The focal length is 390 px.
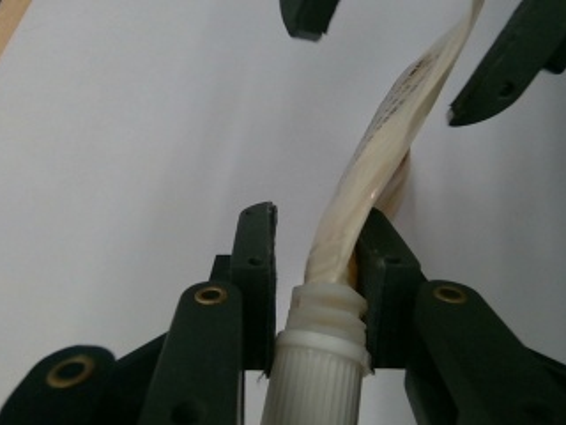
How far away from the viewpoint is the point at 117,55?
1.066 feet

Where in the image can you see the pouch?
(377, 163)

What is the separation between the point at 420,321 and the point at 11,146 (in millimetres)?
360

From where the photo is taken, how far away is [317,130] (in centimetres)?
25.0

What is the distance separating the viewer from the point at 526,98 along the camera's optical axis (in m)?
0.23

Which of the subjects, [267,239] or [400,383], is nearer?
[267,239]

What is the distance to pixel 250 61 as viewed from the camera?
0.29 m

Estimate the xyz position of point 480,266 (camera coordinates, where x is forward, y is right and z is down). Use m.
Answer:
(0.197, 0.100, 0.027)

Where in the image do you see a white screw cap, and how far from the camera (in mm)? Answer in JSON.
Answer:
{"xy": [315, 376], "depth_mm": 69}

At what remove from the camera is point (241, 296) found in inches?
2.87

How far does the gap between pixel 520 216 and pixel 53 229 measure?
0.30 meters

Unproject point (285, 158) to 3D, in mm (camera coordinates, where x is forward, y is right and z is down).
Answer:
(248, 1, -35)

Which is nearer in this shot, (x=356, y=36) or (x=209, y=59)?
(x=356, y=36)

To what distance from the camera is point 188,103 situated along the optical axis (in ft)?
0.94

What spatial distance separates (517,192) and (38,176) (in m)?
0.33

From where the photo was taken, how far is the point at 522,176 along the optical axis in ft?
0.69

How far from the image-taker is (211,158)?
261 millimetres

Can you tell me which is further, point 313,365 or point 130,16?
point 130,16

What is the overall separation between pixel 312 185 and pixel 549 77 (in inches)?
5.91
